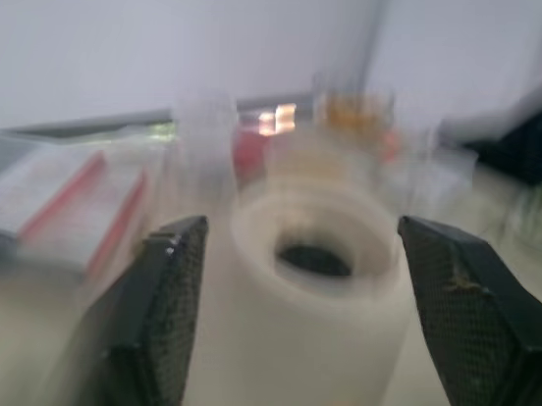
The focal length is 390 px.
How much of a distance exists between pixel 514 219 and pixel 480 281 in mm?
508

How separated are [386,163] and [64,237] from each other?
413 mm

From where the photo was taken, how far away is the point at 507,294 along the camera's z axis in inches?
2.57

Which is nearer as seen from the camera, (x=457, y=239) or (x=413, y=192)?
(x=457, y=239)

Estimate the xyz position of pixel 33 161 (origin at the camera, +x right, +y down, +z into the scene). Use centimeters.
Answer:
(-23.4, -4.1, 37.5)

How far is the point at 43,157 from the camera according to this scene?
1.254 feet

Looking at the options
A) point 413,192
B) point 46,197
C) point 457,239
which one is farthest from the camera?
point 413,192

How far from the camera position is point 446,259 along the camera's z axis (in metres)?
0.08

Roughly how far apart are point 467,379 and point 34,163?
409 millimetres

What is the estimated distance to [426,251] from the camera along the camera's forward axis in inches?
3.50

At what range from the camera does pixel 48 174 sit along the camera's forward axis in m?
0.36

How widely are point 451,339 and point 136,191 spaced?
1.182 feet

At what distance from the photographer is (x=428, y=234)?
89 mm

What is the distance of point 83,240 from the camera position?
1.049ft

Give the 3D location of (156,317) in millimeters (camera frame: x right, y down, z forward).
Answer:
(-19, 19, 63)

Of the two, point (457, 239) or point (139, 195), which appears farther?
point (139, 195)

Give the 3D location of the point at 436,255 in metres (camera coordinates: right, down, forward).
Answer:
(0.036, 0.011, 0.083)

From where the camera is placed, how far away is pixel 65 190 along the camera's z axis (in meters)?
0.35

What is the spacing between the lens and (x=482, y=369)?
6.6 cm

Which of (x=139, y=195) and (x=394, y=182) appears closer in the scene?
(x=139, y=195)

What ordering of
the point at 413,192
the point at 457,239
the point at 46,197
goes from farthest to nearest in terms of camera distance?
the point at 413,192, the point at 46,197, the point at 457,239

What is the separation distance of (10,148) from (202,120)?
0.22 metres
